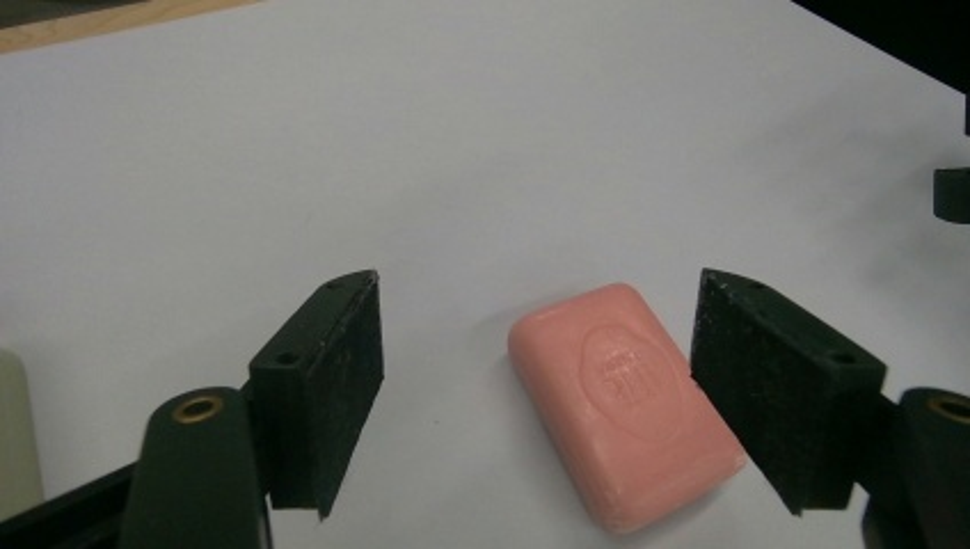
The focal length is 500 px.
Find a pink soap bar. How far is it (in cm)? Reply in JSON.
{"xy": [623, 406], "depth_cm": 16.1}
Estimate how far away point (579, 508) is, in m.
0.167
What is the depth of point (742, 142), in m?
0.288
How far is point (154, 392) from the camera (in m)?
0.178
